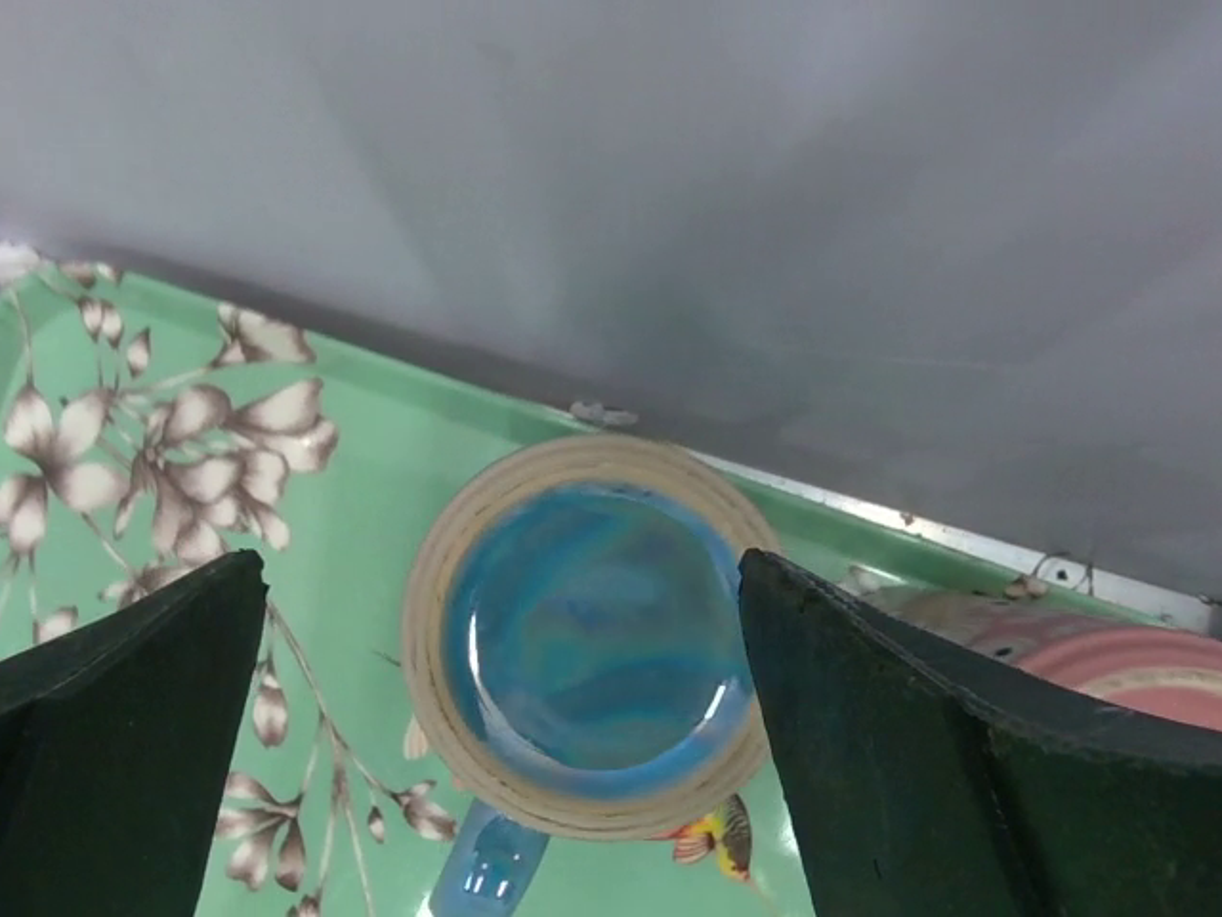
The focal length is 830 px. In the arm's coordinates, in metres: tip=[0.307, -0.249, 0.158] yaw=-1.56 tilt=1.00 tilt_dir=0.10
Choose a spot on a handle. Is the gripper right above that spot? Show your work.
Handle: pixel (484, 875)
Where the gripper would land: (511, 617)
Gap right in the picture ≈ -0.010 m
Gap up in the picture ≈ -0.059 m
Picture right, in the arm's axes = (cos(yaw), sin(yaw)) = (cos(-1.56), sin(-1.56)) = (0.011, -1.000)
Picture up, in the arm's axes = (-sin(yaw), cos(yaw)) = (1.000, 0.011)
Move = gap right × picture right + gap up × picture up = -0.010 × (0.011, -1.000) + (-0.059) × (1.000, 0.011) = (-0.059, 0.009) m
Goal = tip + move = (0.307, -0.249) + (-0.059, 0.009) = (0.248, -0.240) m
Distance to move = √((-0.059)² + 0.009²) = 0.060 m
Lined up (within 0.02 m)? 0.060 ≥ 0.02, so no
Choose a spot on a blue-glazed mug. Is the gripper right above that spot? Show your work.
Blue-glazed mug: pixel (581, 640)
Where the gripper would land: (511, 617)
Gap right in the picture ≈ 0.015 m
Gap up in the picture ≈ -0.005 m
Picture right, in the arm's axes = (cos(yaw), sin(yaw)) = (cos(-1.56), sin(-1.56)) = (0.011, -1.000)
Picture up, in the arm's axes = (-sin(yaw), cos(yaw)) = (1.000, 0.011)
Move = gap right × picture right + gap up × picture up = 0.015 × (0.011, -1.000) + (-0.005) × (1.000, 0.011) = (-0.005, -0.015) m
Goal = tip + move = (0.307, -0.249) + (-0.005, -0.015) = (0.302, -0.264) m
Distance to move = √((-0.005)² + (-0.015)²) = 0.016 m
Lined up (within 0.02 m)? 0.016 < 0.02, so yes
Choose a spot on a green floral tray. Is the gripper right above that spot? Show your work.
Green floral tray: pixel (379, 440)
Where the gripper would land: (511, 617)
Gap right in the picture ≈ -0.059 m
Gap up in the picture ≈ 0.062 m
Picture right, in the arm's axes = (cos(yaw), sin(yaw)) = (cos(-1.56), sin(-1.56)) = (0.011, -1.000)
Picture up, in the arm's axes = (-sin(yaw), cos(yaw)) = (1.000, 0.011)
Move = gap right × picture right + gap up × picture up = -0.059 × (0.011, -1.000) + 0.062 × (1.000, 0.011) = (0.061, 0.060) m
Goal = tip + move = (0.307, -0.249) + (0.061, 0.060) = (0.368, -0.189) m
Distance to move = √(0.061² + 0.060²) = 0.086 m
Lined up (within 0.02 m)? 0.086 ≥ 0.02, so no
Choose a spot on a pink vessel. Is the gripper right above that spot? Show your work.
Pink vessel: pixel (1161, 658)
Where the gripper would land: (511, 617)
Gap right in the picture ≈ 0.125 m
Gap up in the picture ≈ -0.008 m
Picture right, in the arm's axes = (cos(yaw), sin(yaw)) = (cos(-1.56), sin(-1.56)) = (0.011, -1.000)
Picture up, in the arm's axes = (-sin(yaw), cos(yaw)) = (1.000, 0.011)
Move = gap right × picture right + gap up × picture up = 0.125 × (0.011, -1.000) + (-0.008) × (1.000, 0.011) = (-0.007, -0.125) m
Goal = tip + move = (0.307, -0.249) + (-0.007, -0.125) = (0.300, -0.374) m
Distance to move = √((-0.007)² + (-0.125)²) = 0.125 m
Lined up (within 0.02 m)? 0.125 ≥ 0.02, so no
